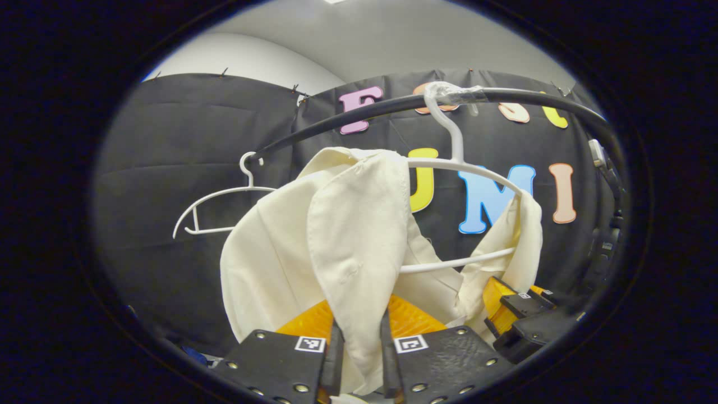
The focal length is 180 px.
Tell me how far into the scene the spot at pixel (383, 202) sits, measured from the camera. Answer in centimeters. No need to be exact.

10

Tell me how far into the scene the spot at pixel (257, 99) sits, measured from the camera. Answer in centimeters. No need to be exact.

85

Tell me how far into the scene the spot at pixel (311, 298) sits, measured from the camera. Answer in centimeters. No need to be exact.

11

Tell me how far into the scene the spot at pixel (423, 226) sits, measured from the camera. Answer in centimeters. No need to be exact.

76

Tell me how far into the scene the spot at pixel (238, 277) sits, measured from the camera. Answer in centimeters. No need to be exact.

11

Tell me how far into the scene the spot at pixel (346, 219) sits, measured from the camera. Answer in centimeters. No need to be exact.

9

